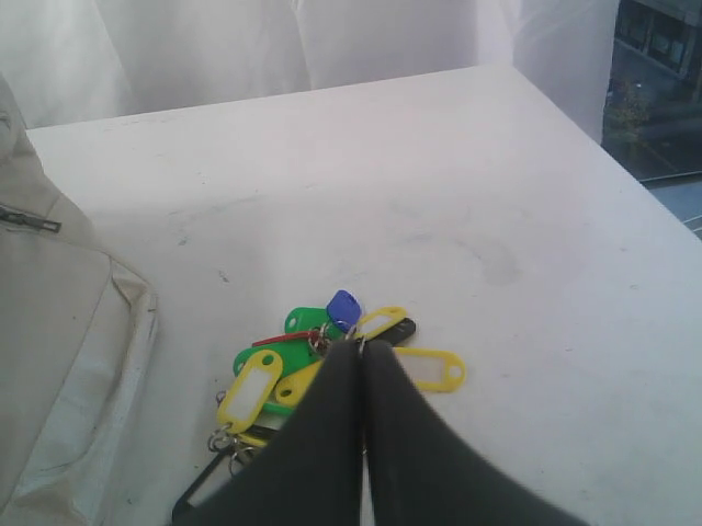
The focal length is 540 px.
Compare the spot at (x=587, y=89) with the spot at (x=181, y=426): which one is closer to the camera?
[a] the spot at (x=181, y=426)
[b] the spot at (x=587, y=89)
Answer:
a
depth from camera for the spot at (x=601, y=46)
[a] 0.403 m
[b] 0.195 m
[c] 0.833 m
Answer:
c
So how far is the spot at (x=93, y=423) from the spot at (x=109, y=418) (m)?
Answer:
0.008 m
Hey, which is nearer the camera, the spot at (x=93, y=423) or the spot at (x=301, y=64)?
[a] the spot at (x=93, y=423)
[b] the spot at (x=301, y=64)
Answer:
a
Estimate how far from the lens the spot at (x=109, y=418) is.
[a] 0.497 m
[b] 0.289 m
Answer:
b
So how far is the spot at (x=301, y=64) from the spot at (x=55, y=148)?
[a] 0.163 m
[b] 0.342 m
Answer:
b
Tell me the distance from the camera to the spot at (x=55, y=148).
[a] 0.666 m
[b] 0.331 m
Answer:
a
